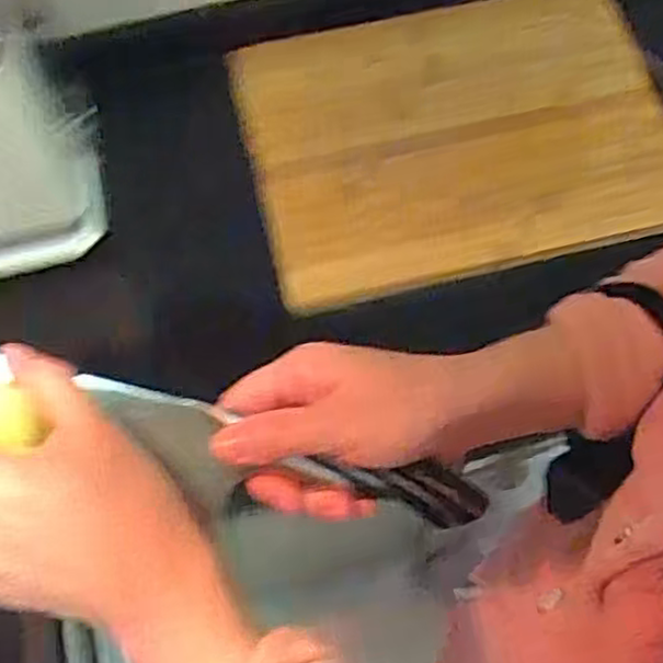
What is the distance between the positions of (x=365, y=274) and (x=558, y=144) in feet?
0.780

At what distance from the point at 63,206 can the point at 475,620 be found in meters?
0.547

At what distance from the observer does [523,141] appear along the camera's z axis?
0.752 metres

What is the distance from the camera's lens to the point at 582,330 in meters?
0.380

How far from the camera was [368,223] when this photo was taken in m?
0.713

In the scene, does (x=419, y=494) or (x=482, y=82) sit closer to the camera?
(x=419, y=494)

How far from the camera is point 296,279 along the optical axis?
2.249 ft

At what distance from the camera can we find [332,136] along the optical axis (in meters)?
0.755

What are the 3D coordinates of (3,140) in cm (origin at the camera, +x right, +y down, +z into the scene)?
(-28.9, -16.8, 69.4)

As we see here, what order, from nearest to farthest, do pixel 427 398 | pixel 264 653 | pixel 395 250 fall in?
1. pixel 264 653
2. pixel 427 398
3. pixel 395 250

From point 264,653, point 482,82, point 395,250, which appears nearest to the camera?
point 264,653

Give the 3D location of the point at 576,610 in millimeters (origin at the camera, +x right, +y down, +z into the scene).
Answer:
(135, 154, 426)

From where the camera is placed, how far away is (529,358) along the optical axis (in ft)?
1.210

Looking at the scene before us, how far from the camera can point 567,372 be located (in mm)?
370

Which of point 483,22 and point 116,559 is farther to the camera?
point 483,22

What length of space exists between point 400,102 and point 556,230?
0.659ft

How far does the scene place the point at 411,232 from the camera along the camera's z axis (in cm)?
70.7

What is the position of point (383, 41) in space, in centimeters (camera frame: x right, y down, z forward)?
(5.4, -30.2, 81.1)

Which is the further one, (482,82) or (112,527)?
(482,82)

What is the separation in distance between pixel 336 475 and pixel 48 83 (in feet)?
1.893

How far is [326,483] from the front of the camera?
0.351 metres

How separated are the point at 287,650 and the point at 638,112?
2.152 ft

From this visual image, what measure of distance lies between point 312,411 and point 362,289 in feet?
1.181
